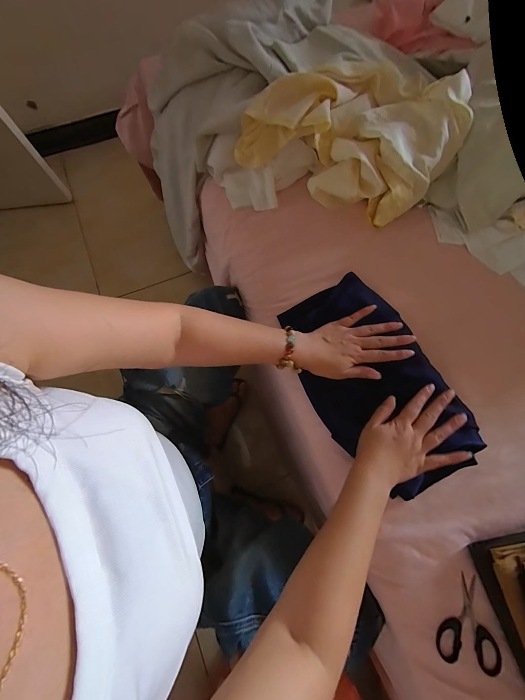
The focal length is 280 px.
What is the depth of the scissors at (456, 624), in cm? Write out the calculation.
Edge pixels: (462, 572), (496, 676)
Real span across the line of sight ≈ 14.6 cm
Span in the image = √((496 - 462)² + (676 - 572)²) = 109 px
Distance from the camera = focal length · real span / span in the image = 280 · 14.6 / 109 = 37.5 cm
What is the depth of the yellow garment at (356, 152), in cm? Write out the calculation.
Edge pixels: (235, 145), (461, 145)
Real span across the line of sight ≈ 38.0 cm
Span in the image = 461 - 235 = 226 px
Distance from the camera = focal length · real span / span in the image = 280 · 38.0 / 226 = 47.1 cm
